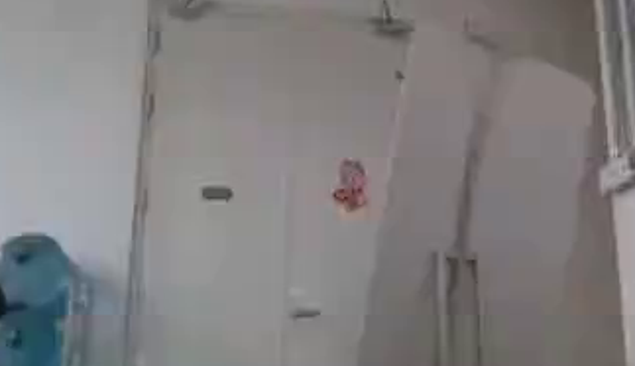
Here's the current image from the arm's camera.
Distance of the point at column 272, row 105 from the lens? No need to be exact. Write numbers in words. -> Three hundred ninety-nine centimetres.
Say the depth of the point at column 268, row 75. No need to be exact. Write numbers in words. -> Four hundred four centimetres.
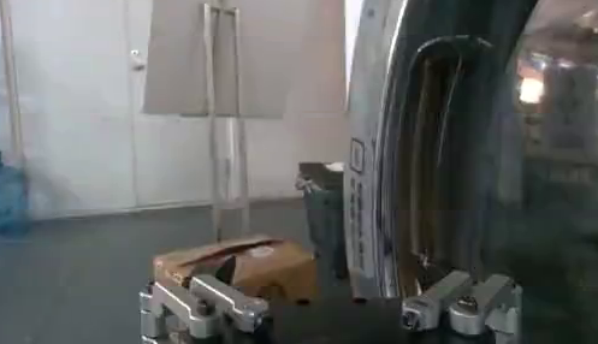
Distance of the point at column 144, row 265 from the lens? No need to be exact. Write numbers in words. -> Two hundred seven centimetres.
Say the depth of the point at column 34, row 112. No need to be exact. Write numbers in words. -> Three hundred five centimetres.
